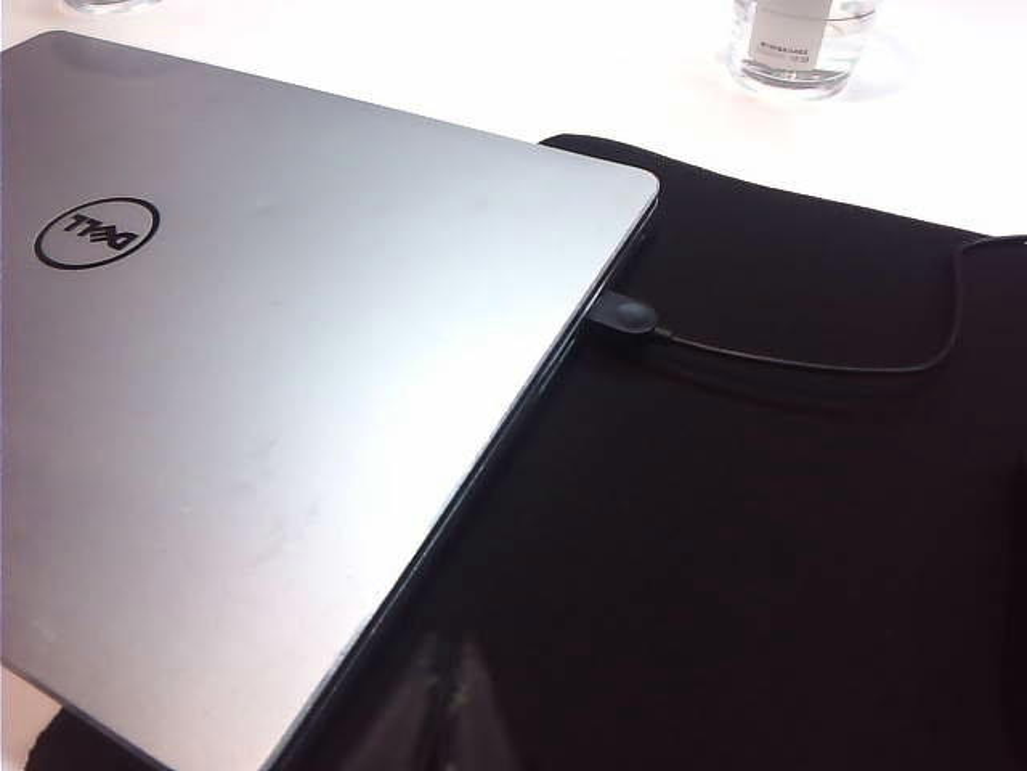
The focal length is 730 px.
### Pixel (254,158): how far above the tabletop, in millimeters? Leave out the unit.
24

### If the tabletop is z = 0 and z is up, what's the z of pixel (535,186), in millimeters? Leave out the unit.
24

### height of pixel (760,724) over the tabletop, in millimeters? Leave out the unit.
0

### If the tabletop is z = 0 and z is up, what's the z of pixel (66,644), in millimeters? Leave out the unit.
20

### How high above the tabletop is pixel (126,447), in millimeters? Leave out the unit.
21

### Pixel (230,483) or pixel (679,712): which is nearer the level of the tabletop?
pixel (679,712)

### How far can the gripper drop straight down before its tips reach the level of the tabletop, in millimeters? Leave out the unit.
74

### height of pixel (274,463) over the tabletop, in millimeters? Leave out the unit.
21

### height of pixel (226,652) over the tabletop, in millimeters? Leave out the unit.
19

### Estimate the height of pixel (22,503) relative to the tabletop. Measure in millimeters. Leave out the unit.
20

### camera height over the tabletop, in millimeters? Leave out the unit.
170

